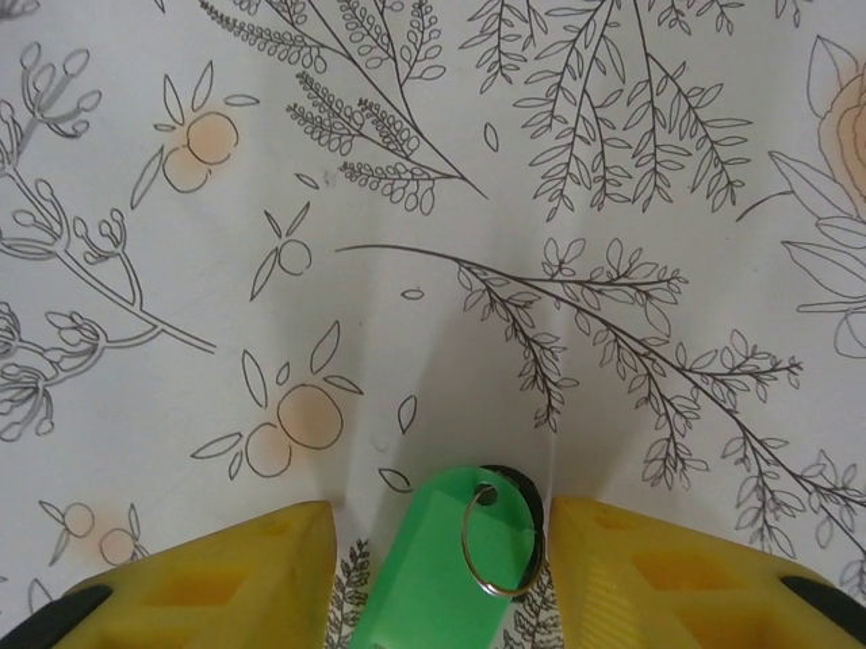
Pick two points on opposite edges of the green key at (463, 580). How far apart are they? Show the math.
Real size: about 2.2 cm
Edges: (392, 546), (509, 603)
Apparent size = sqrt((509 - 392)^2 + (603 - 546)^2) = 130 px
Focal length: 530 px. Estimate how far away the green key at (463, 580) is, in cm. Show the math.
Depth = focal length * real size / apparent size = 530 * 2.2 / 130 = 9.0 cm
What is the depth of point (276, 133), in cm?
10.3
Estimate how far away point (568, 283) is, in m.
0.099
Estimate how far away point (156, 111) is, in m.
0.104
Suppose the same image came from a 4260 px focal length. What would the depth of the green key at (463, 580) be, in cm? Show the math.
Depth = focal length * real size / apparent size = 4260 * 2.2 / 130 = 72.1 cm
